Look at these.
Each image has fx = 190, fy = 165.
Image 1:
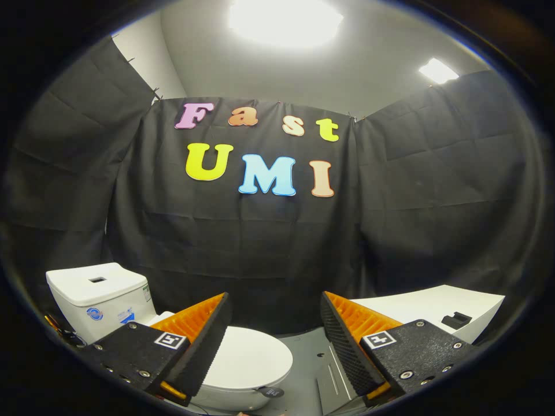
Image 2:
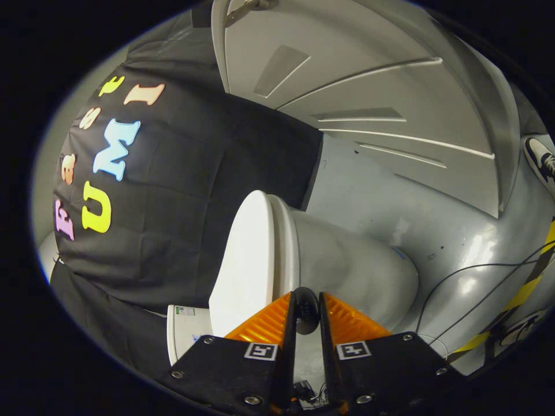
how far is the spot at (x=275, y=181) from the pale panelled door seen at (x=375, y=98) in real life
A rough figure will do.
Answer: 90 centimeters.
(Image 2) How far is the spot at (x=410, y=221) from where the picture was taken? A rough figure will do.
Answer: 41 centimeters.
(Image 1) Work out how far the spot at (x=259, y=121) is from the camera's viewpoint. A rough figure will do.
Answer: 139 centimeters.
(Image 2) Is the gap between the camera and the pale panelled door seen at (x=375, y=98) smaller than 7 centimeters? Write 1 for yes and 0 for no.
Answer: 0
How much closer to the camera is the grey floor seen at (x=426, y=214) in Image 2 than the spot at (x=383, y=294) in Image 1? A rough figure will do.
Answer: 51 centimeters.
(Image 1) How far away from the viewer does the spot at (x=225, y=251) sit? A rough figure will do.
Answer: 106 centimeters.
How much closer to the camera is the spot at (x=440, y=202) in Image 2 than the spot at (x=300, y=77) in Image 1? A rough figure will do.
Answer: 183 centimeters.
